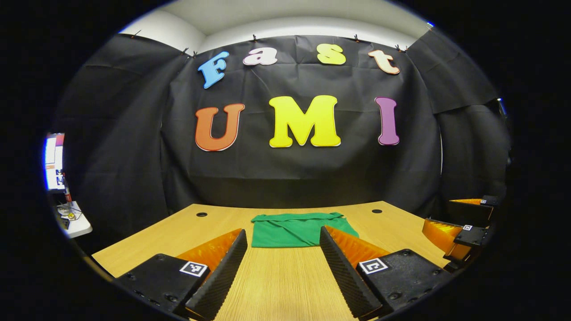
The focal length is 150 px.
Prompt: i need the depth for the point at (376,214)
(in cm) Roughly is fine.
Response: 52cm

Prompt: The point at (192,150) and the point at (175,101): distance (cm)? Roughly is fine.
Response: 44cm

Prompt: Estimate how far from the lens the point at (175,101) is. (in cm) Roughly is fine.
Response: 68cm

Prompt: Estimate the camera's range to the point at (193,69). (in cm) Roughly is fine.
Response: 68cm

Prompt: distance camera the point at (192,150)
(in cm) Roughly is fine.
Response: 70cm

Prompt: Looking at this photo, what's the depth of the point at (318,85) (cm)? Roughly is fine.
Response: 65cm

